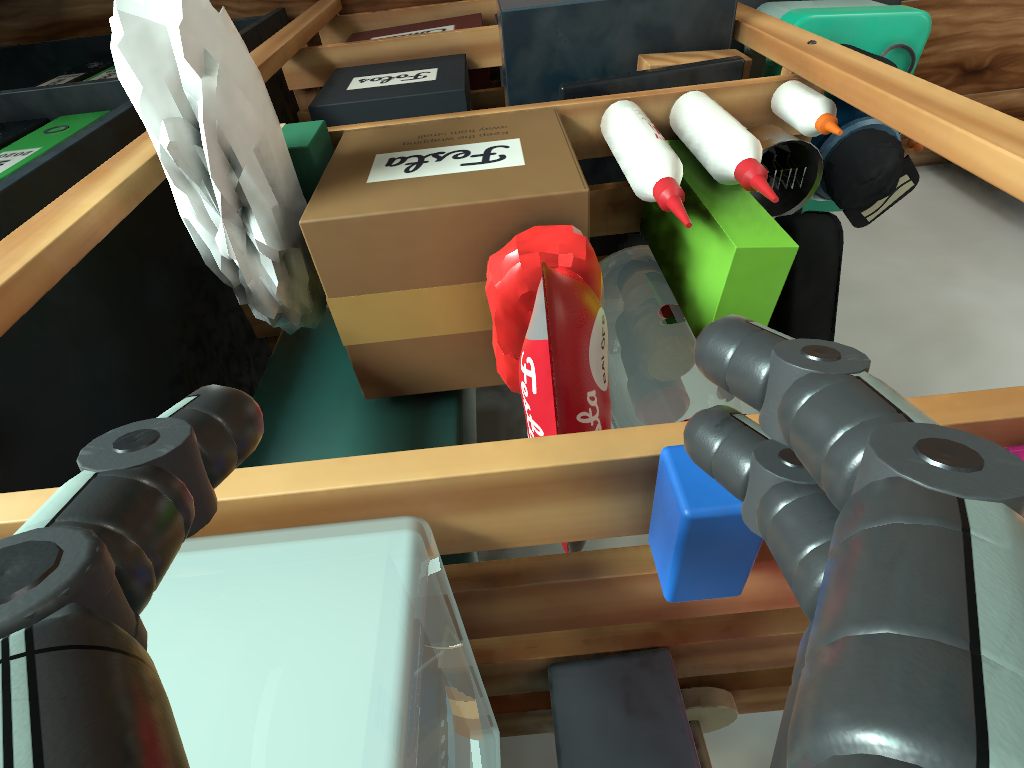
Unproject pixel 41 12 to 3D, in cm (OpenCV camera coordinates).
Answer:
(-90.4, -71.4, 105.4)

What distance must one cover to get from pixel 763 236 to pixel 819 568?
34.9cm

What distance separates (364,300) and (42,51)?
1.131 m

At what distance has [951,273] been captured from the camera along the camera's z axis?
1.023 m

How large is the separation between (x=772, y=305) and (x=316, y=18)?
0.896 meters

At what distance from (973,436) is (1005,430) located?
0.560 feet

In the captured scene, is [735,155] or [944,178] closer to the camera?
[735,155]

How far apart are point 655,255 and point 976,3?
1212 millimetres

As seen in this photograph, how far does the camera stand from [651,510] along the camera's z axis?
21.8 cm

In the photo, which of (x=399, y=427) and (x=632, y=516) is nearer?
(x=632, y=516)

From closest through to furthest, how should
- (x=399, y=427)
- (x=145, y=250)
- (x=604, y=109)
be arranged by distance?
(x=399, y=427)
(x=604, y=109)
(x=145, y=250)

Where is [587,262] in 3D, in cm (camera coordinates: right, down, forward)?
(4.9, -7.8, 35.3)

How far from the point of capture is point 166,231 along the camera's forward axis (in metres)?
0.619

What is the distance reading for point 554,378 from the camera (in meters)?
0.296

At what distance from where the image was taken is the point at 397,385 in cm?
47.7

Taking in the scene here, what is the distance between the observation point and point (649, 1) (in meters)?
0.576

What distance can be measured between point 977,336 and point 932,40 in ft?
2.416

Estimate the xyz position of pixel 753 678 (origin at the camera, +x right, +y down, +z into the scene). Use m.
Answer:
(0.163, 0.198, 0.369)

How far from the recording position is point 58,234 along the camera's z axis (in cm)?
33.5

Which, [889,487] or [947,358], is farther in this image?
[947,358]

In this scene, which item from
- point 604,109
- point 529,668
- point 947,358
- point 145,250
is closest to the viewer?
point 529,668

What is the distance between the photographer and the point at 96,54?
40.84 inches

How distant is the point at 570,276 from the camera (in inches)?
12.43
